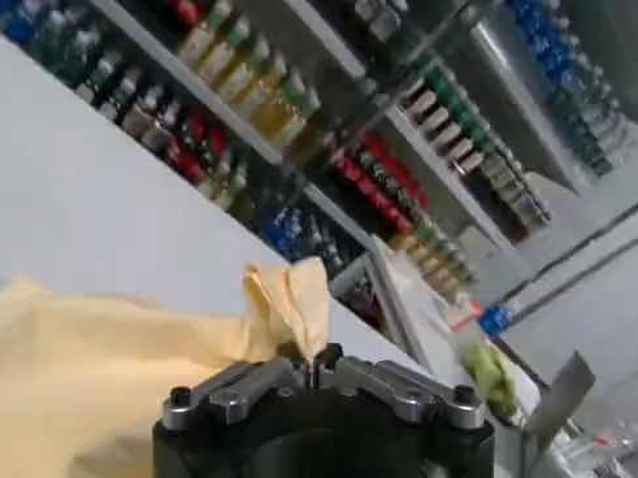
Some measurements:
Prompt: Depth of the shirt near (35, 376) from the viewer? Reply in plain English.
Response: The camera sees the shirt near (35, 376) at a depth of 0.237 m.

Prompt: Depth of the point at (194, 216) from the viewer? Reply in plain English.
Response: The camera sees the point at (194, 216) at a depth of 0.526 m.

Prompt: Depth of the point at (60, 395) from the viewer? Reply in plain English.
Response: The camera sees the point at (60, 395) at a depth of 0.238 m.

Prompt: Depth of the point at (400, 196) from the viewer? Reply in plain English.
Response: The camera sees the point at (400, 196) at a depth of 1.531 m.

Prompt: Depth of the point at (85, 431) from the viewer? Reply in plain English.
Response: The camera sees the point at (85, 431) at a depth of 0.234 m.

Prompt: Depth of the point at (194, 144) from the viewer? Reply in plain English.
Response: The camera sees the point at (194, 144) at a depth of 1.283 m.

